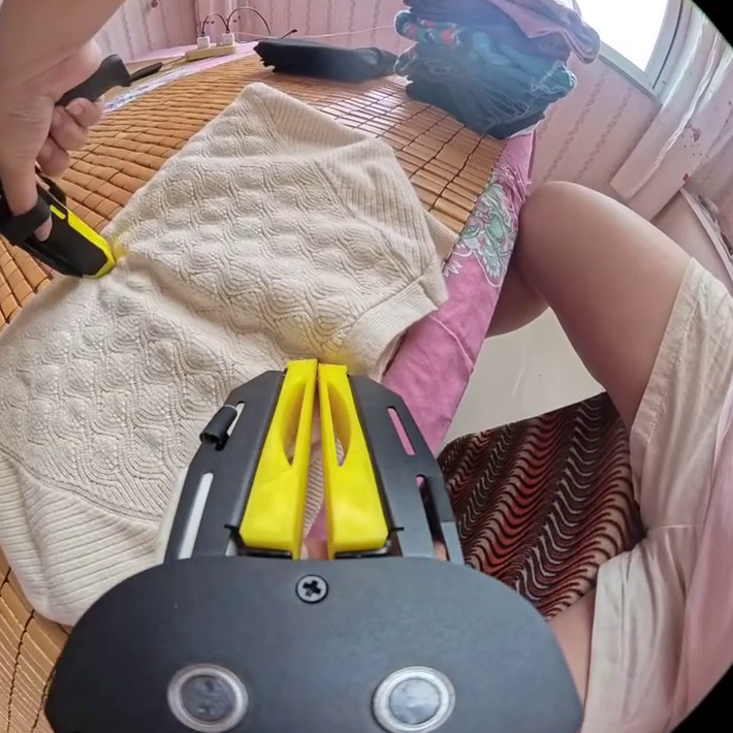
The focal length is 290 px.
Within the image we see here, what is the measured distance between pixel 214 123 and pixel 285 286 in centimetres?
19.5

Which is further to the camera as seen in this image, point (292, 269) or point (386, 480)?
point (292, 269)

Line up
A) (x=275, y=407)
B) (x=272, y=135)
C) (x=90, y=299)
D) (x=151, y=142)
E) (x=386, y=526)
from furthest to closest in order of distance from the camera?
(x=151, y=142)
(x=272, y=135)
(x=90, y=299)
(x=275, y=407)
(x=386, y=526)

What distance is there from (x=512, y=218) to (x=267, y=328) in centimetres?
34.8

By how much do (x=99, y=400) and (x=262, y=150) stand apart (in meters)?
0.244

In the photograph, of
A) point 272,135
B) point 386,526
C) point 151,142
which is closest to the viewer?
point 386,526

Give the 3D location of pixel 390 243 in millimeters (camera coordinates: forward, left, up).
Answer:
(220, -21, 98)

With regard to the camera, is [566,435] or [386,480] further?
[566,435]

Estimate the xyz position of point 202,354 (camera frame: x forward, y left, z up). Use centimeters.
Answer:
(15.9, 9.9, 0.7)

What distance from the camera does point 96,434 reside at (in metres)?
0.124

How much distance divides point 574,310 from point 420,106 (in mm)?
436

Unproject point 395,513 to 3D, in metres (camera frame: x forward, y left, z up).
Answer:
(0.067, -0.008, -0.036)

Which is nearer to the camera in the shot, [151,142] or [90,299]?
[90,299]

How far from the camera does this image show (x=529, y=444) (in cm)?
36.1

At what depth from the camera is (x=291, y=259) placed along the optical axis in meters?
0.196

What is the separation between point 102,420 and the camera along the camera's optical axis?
0.128m

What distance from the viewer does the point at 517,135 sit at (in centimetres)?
43.8

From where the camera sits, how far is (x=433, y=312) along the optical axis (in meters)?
0.221

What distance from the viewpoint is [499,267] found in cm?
29.1

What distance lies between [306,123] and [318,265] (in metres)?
0.161

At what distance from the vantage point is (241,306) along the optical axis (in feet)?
0.559

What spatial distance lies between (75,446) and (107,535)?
0.196ft

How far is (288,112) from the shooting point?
0.675 ft
